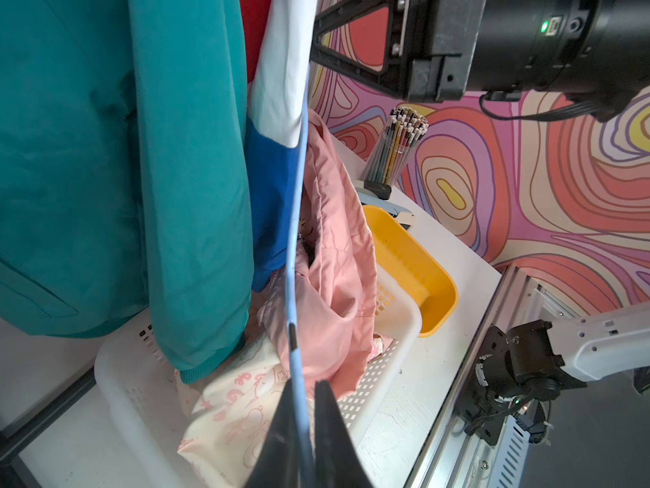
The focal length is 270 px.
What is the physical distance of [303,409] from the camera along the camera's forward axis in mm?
81

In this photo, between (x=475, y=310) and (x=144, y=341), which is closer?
(x=144, y=341)

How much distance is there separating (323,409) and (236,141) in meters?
0.11

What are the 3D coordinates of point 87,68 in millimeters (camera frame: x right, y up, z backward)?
(-104, 72, -110)

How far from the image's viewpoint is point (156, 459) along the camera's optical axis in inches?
9.31

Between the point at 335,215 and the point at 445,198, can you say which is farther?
the point at 445,198

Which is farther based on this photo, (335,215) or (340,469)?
(335,215)

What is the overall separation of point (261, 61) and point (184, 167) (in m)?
0.07

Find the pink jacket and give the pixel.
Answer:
(334, 274)

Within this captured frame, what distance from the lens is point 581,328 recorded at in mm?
374

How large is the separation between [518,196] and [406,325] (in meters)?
0.43

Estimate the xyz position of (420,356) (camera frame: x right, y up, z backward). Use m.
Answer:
(0.165, -0.183, -0.495)

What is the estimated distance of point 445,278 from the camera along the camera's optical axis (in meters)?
0.53

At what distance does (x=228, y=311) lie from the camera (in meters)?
0.18

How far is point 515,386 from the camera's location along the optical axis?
17.37 inches

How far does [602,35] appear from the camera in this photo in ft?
0.49

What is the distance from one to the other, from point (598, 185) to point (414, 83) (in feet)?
1.93

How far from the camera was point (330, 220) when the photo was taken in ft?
0.76
